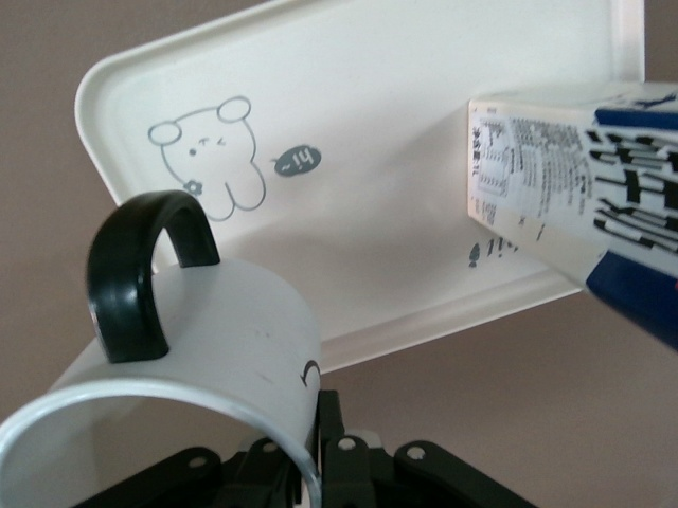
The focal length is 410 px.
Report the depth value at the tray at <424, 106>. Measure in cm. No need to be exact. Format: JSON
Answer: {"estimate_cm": 23}
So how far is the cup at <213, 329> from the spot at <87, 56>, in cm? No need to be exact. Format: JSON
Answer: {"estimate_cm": 18}
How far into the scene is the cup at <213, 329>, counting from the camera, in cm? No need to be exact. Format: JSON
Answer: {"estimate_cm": 13}
